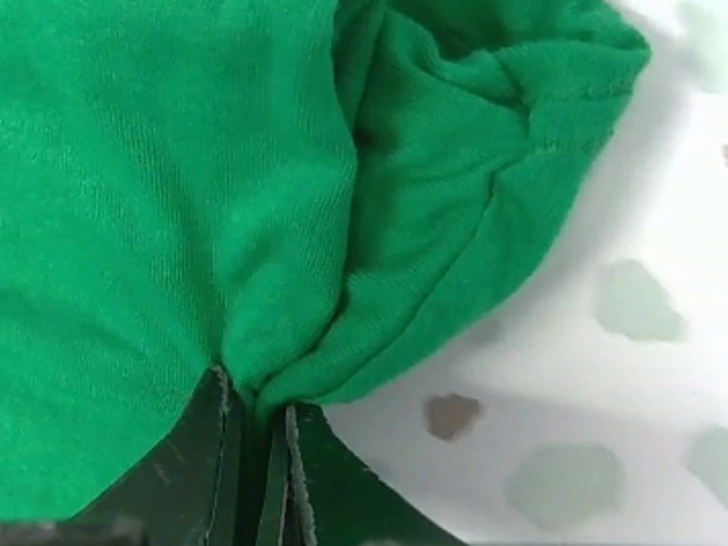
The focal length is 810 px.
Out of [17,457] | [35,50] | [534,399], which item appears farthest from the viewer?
[17,457]

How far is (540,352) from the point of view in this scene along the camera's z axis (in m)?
0.135

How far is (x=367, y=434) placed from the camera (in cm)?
15.1

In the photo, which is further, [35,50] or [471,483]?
[471,483]

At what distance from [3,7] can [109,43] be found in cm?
1.8

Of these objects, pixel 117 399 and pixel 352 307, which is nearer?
pixel 352 307

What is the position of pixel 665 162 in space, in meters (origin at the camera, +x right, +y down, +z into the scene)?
(0.043, -0.016, 0.120)

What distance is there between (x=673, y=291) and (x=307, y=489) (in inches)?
2.65

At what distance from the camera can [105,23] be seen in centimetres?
10.9

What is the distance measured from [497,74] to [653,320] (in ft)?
0.148

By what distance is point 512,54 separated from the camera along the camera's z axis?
0.370 ft

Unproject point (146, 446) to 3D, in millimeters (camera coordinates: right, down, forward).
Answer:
(-41, 33, 149)

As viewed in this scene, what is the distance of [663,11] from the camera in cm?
11.5

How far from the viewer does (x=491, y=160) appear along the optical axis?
4.55 inches

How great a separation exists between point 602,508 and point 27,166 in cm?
11.3

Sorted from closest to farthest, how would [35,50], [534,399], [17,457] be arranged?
1. [35,50]
2. [534,399]
3. [17,457]

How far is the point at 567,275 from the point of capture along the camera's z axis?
0.130 m

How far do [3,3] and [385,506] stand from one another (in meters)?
0.088

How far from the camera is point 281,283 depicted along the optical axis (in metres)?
0.118

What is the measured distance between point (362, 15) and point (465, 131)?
0.021 metres

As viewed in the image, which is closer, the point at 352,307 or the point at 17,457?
the point at 352,307

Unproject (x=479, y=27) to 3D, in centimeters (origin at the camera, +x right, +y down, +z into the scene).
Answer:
(1.6, -3.5, 11.8)

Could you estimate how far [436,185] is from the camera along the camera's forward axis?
11.7cm
